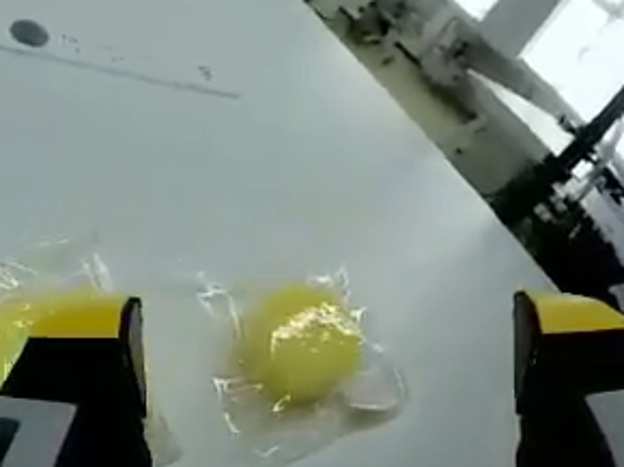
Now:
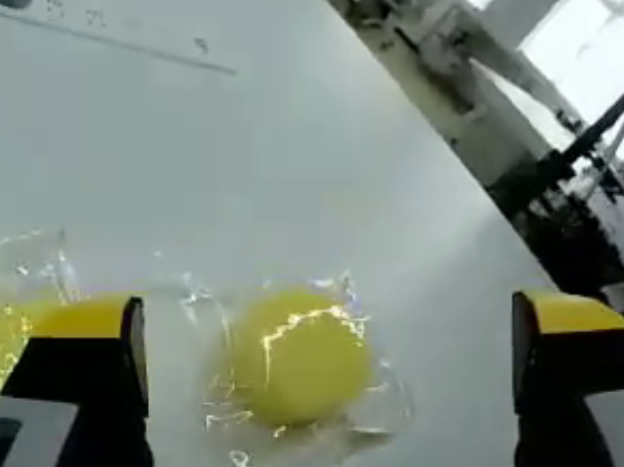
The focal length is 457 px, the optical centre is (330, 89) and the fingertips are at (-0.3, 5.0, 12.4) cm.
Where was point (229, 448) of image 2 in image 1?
[240, 422]
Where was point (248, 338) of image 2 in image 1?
[256, 330]
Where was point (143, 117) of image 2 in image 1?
[156, 139]
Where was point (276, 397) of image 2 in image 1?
[280, 379]
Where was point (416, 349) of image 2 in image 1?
[410, 337]
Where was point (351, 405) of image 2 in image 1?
[349, 385]
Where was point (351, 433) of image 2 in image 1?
[350, 410]
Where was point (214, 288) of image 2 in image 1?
[226, 284]
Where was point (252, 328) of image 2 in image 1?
[260, 320]
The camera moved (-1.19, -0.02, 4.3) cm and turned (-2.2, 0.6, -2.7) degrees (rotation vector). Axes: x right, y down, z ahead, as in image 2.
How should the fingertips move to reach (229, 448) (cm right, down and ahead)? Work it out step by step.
Same point in image 1: (240, 422)
Lens distortion: too large to triangulate
Depth: about 17.2 cm
Right of the camera: about -5.1 cm
Down from the camera: about 18.0 cm
From the fingertips = (right, down, depth) - fingertips = (-5.1, 18.0, 17.2) - (-0.3, 5.0, 12.4) = (-4.8, 13.0, 4.8) cm
Is that point where the fingertips would close? no
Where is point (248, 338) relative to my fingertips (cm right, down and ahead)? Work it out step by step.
Same point in image 1: (256, 330)
Lens distortion: too large to triangulate
Depth: about 20.3 cm
Right of the camera: about -4.1 cm
Down from the camera: about 12.5 cm
From the fingertips = (right, down, depth) - fingertips = (-4.1, 12.5, 20.3) - (-0.3, 5.0, 12.4) = (-3.8, 7.5, 7.9) cm
Is that point where the fingertips would close? no
